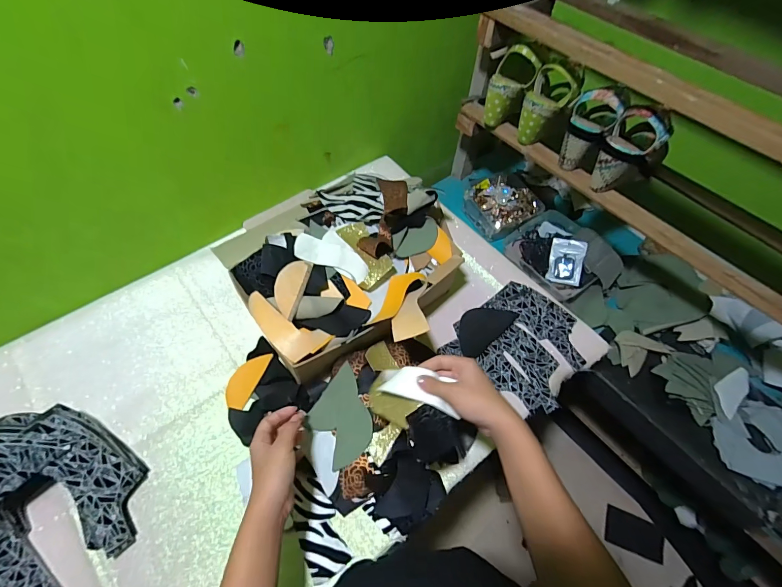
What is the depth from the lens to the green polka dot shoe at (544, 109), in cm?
69.8
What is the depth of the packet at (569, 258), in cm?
81.1
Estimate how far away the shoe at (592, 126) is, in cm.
66.4
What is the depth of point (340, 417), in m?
0.54
